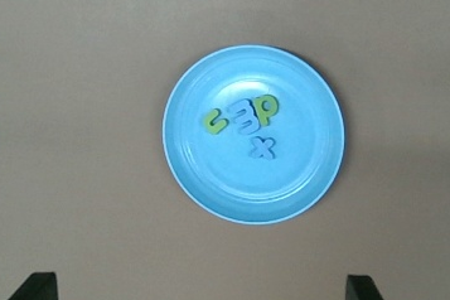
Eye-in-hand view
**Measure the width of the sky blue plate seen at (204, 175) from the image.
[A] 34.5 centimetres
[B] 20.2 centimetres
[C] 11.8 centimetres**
B

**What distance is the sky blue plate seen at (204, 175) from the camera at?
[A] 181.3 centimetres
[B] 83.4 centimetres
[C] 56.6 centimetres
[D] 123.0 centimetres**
C

